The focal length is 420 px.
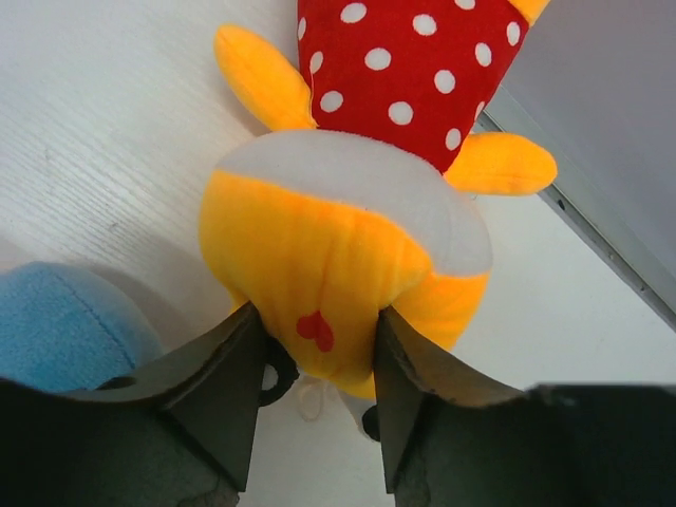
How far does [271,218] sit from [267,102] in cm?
5.3

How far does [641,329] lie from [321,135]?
27.9 cm

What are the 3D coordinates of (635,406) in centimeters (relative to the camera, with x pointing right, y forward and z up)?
(2.4, 3.3, -1.2)

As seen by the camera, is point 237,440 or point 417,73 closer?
point 237,440

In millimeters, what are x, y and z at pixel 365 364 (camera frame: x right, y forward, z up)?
(10, 137, -35)

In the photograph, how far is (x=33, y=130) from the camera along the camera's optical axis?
0.157 m

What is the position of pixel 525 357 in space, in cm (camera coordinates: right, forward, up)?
(11.3, 24.6, -5.9)

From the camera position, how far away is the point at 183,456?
70 mm

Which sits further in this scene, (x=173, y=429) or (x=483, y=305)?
(x=483, y=305)

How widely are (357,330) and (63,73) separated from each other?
150 millimetres

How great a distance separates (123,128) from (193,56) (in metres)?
0.043

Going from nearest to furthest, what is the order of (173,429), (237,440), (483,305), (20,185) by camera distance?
(173,429), (237,440), (20,185), (483,305)

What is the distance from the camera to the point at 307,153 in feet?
0.404

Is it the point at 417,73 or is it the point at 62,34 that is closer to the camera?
the point at 417,73

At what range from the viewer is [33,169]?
15.7 cm

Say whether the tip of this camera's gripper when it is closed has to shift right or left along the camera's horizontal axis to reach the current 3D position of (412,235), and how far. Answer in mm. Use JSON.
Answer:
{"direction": "right", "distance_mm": 27}

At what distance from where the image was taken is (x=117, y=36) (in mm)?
166

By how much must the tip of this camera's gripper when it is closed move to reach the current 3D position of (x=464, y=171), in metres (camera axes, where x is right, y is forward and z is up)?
(0.053, 0.007, 0.050)

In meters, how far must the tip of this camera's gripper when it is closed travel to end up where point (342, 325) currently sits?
0.023

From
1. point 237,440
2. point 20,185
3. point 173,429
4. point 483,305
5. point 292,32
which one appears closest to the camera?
point 173,429

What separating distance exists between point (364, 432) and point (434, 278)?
0.382 feet

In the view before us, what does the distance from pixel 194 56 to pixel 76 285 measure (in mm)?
112

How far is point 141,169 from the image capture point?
0.171m

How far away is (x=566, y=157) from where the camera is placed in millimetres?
257

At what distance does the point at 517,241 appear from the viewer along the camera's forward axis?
0.794 feet

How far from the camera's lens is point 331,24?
14.3 cm

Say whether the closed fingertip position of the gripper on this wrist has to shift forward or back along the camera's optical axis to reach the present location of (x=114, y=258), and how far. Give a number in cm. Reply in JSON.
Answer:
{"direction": "forward", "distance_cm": 1.9}
